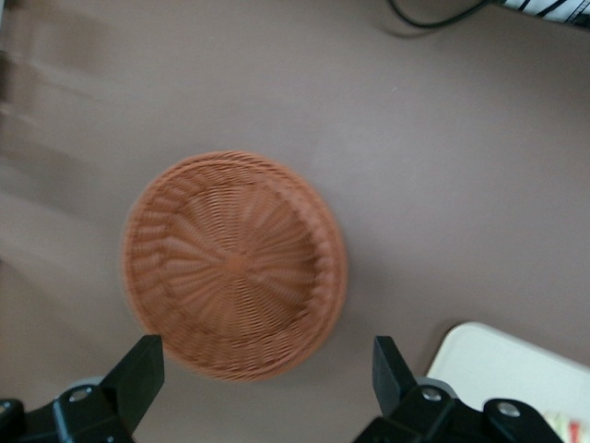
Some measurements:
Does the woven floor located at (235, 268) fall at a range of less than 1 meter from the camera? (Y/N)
Y

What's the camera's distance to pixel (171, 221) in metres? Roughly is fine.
0.50

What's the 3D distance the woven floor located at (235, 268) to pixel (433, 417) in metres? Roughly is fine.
0.42

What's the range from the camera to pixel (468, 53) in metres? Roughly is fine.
0.43

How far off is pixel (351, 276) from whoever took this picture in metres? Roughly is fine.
0.48

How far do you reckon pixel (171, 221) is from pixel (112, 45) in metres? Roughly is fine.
0.26

